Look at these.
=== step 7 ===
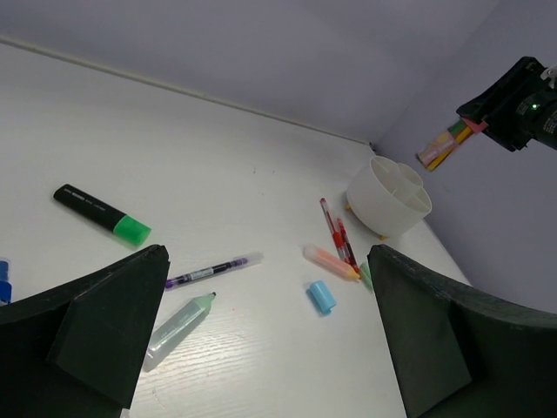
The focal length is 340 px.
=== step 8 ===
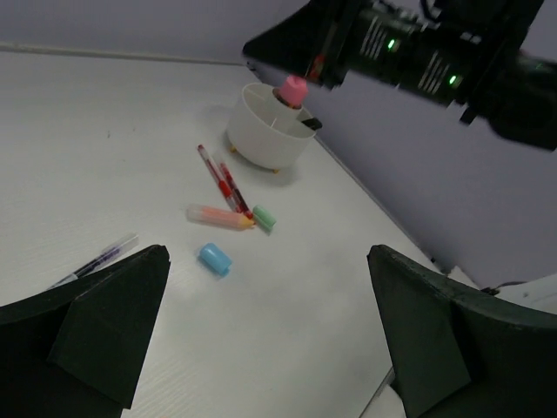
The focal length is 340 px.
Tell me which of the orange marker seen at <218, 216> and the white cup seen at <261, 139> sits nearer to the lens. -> Pretty sure it's the orange marker.
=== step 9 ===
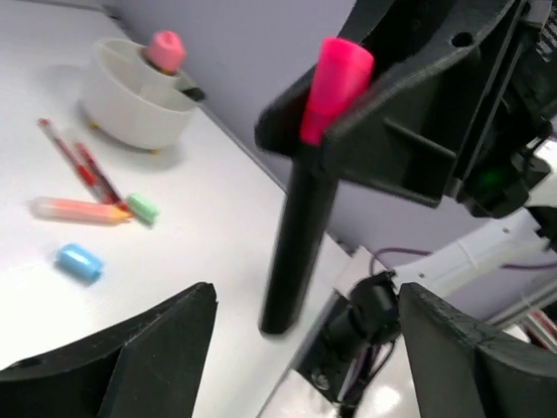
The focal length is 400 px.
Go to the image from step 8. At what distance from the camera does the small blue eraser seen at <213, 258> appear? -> Its depth is about 43.2 centimeters.
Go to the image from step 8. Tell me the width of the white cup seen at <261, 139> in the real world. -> Somewhere near 13.9 centimeters.
